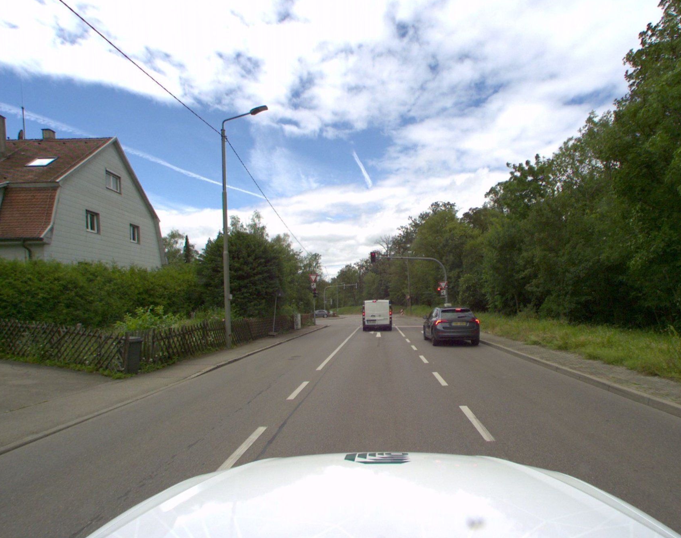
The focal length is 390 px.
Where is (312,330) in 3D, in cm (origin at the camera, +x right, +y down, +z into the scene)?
(-187, 442, 2811)

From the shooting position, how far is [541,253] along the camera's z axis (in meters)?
21.6

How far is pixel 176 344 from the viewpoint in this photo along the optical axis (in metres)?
11.8

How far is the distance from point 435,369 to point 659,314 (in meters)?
17.0

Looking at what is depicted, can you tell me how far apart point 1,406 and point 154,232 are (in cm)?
2566

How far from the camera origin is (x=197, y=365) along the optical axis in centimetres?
1130

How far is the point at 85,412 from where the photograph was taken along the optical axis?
21.7ft

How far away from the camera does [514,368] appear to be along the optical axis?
8961 mm

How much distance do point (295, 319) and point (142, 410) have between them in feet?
68.7

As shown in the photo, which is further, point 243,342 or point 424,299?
point 424,299

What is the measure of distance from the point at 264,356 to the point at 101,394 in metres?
5.92

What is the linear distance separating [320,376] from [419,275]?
53.6 metres

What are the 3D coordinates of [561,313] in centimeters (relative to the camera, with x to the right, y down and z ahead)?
(1223, 241, 2040)

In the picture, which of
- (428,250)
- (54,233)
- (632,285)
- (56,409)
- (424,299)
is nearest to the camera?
(56,409)

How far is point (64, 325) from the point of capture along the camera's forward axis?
42.3ft

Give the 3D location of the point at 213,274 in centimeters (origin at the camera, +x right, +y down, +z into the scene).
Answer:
(-613, 32, 1981)

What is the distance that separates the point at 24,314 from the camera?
1193cm

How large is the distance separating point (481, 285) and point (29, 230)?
3348 cm

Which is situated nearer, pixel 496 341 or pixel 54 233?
pixel 496 341

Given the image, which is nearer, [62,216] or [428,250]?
[62,216]

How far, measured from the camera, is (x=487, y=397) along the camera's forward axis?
20.3 ft

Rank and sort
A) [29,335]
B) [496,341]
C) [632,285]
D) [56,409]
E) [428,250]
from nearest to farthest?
[56,409] < [29,335] < [496,341] < [632,285] < [428,250]

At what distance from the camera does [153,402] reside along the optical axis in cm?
722
